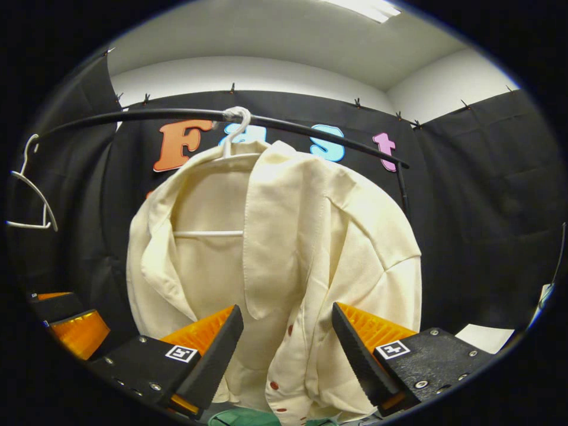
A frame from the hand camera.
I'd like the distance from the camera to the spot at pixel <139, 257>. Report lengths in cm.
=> 21.8 cm
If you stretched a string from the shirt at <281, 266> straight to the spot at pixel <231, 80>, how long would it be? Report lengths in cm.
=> 189.6 cm
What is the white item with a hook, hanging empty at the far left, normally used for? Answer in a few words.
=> Hanging up clothes
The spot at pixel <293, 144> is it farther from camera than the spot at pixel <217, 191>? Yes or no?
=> Yes
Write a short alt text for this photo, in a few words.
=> Cream garment on a rail before gripper jaws
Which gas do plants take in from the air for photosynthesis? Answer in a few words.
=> Carbon dioxide
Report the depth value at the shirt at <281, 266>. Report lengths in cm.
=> 18.9 cm
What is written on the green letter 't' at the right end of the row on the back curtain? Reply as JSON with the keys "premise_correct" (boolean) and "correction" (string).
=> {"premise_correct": false, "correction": "The letter 't' at the right end is pink, not green."}
